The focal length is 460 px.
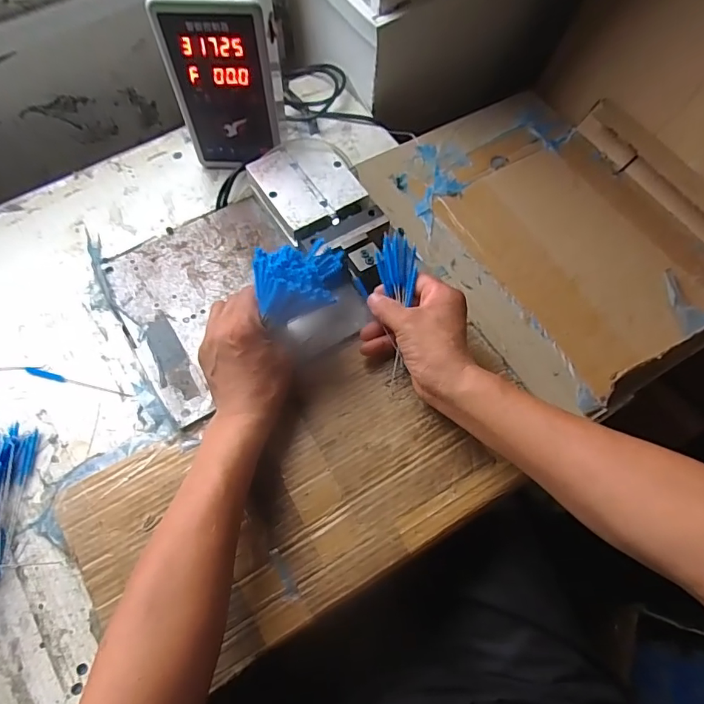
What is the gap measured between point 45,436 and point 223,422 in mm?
196

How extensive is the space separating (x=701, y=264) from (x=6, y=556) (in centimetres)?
78.5

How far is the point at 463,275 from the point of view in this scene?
534 mm

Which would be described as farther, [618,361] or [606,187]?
[606,187]

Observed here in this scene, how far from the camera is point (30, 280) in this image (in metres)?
0.526

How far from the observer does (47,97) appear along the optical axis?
628 mm

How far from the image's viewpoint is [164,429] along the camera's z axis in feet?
1.444

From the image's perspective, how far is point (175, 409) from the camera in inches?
17.39

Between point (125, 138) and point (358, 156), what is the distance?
37.0 centimetres

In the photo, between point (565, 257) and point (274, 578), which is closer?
point (274, 578)

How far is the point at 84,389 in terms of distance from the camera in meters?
0.462

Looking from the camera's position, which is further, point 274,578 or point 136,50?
point 136,50

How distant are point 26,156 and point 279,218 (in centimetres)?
42.7

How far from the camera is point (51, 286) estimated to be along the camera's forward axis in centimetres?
52.2

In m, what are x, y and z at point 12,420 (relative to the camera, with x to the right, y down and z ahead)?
(-0.340, 0.070, 0.438)

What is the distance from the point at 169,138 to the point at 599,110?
558 mm

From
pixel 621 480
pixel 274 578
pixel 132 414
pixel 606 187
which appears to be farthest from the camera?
pixel 606 187

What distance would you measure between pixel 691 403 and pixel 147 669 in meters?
0.689

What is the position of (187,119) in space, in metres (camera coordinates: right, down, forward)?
(-0.190, -0.260, 0.559)

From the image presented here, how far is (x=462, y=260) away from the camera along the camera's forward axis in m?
0.544

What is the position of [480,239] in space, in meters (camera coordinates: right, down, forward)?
(0.147, -0.124, 0.559)

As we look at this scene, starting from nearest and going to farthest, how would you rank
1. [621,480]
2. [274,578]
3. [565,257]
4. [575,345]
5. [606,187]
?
[621,480]
[274,578]
[575,345]
[565,257]
[606,187]

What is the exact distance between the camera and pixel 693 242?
0.580m
